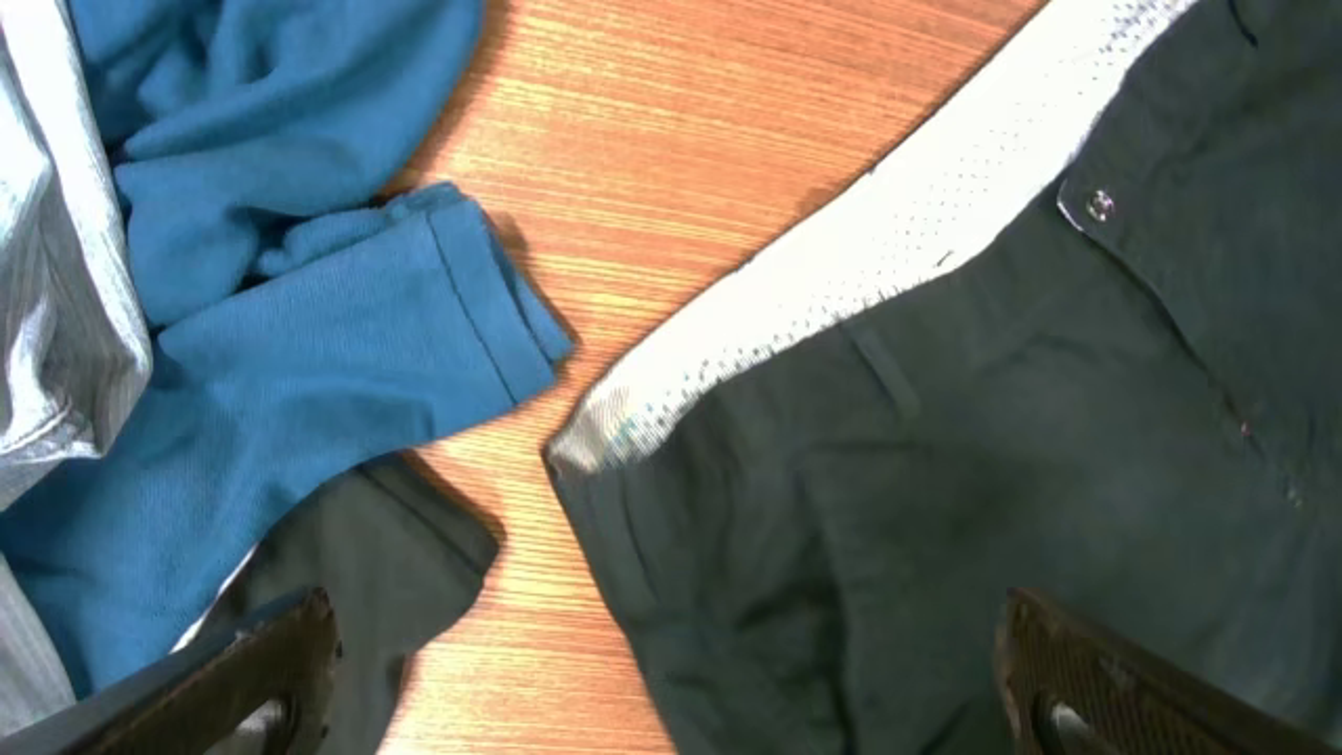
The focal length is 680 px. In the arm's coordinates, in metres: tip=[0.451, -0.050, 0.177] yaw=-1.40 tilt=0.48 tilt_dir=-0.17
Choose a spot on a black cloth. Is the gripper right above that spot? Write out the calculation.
Black cloth: at (1055, 430)
Spot straight below the gripper: (593, 462)
Gap right in the image ≈ 0.209 m
Gap up in the image ≈ 0.012 m
Image right, in the arm's axes = (cos(yaw), sin(yaw)) = (cos(-1.40), sin(-1.40)) = (0.170, -0.985)
Image up, in the arm's axes = (-sin(yaw), cos(yaw)) = (0.985, 0.170)
Move = gap right × image right + gap up × image up = 0.209 × (0.170, -0.985) + 0.012 × (0.985, 0.170) = (0.047, -0.204) m
Target = tip + move = (0.451, -0.050) + (0.047, -0.204) = (0.498, -0.254) m
Length of the move = √(0.047² + (-0.204)²) = 0.209 m
Lined up (within 0.02 m)? 0.209 ≥ 0.02, so no
